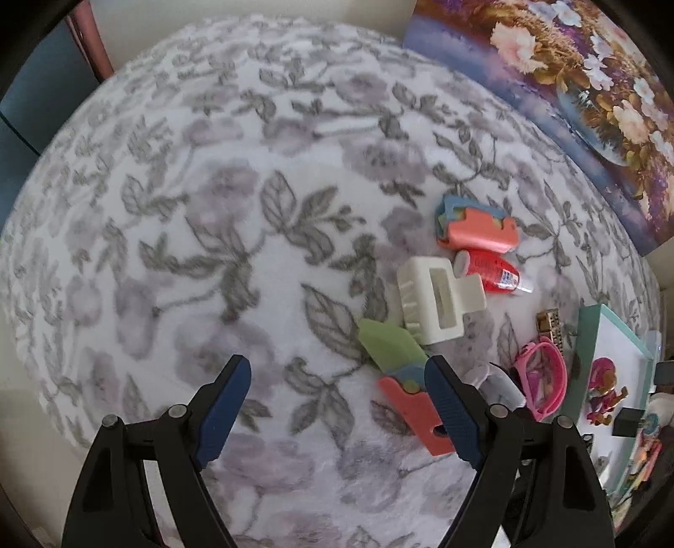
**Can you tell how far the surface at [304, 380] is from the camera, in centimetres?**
Maybe 15.5 cm.

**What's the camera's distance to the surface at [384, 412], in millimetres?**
That's 154 mm.

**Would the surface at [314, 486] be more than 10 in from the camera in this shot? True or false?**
False

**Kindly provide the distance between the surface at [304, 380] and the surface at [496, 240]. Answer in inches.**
Roughly 6.6 in in a straight line.

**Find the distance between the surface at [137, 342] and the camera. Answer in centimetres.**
Roughly 14.8 cm from the viewpoint.

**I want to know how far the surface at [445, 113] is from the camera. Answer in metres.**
That's 0.215 m.

